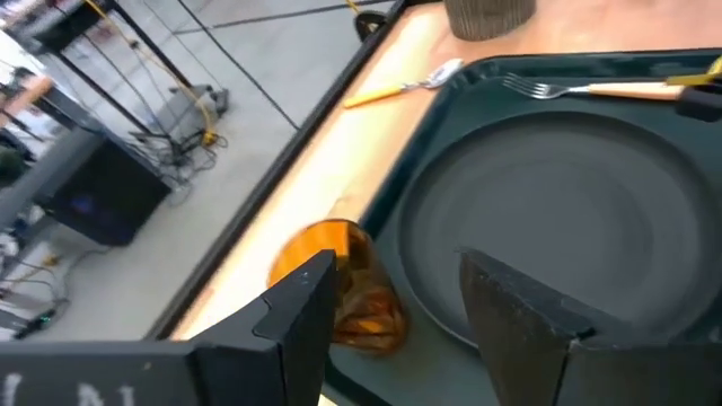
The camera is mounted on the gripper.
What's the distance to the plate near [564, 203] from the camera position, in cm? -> approx. 31.3 centimeters
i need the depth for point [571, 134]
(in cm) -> approx. 34.5 centimeters
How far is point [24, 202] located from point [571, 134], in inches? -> approx. 115.6 inches
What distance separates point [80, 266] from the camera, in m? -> approx. 2.586 meters
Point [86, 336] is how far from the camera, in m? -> approx. 2.083 meters
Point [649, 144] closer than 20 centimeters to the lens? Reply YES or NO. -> NO
